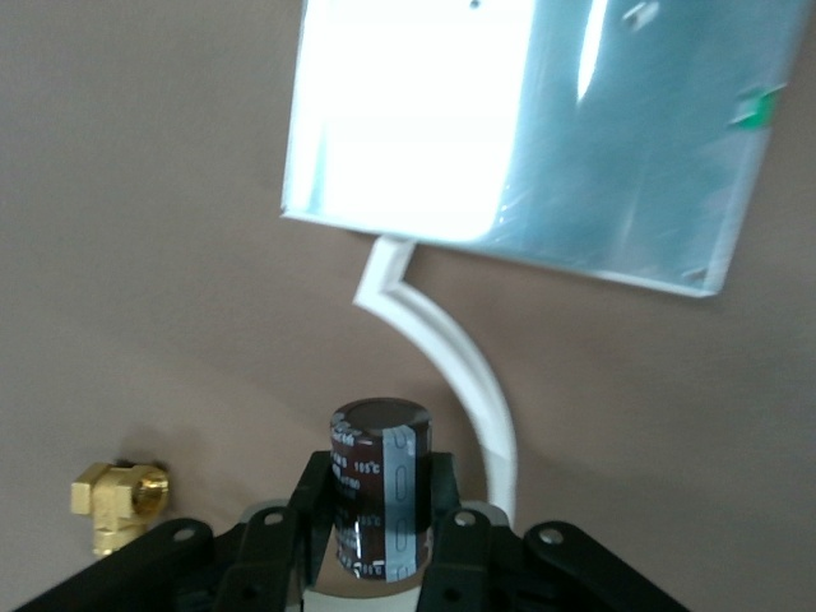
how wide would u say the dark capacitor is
2.6 cm
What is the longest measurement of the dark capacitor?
5.3 cm
